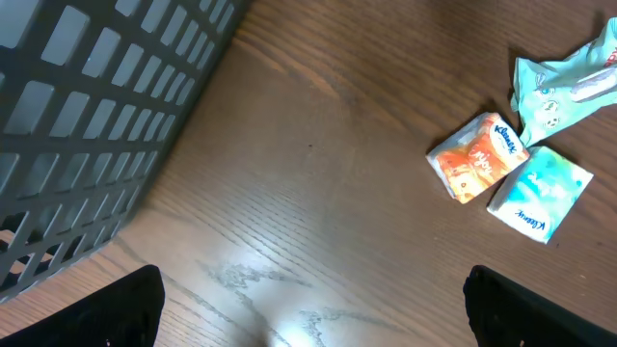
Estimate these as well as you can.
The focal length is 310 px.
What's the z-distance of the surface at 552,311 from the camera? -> 6cm
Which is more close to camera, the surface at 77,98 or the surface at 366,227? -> the surface at 77,98
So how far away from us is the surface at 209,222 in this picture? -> 32cm
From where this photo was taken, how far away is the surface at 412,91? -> 31cm
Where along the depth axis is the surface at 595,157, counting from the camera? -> 30cm
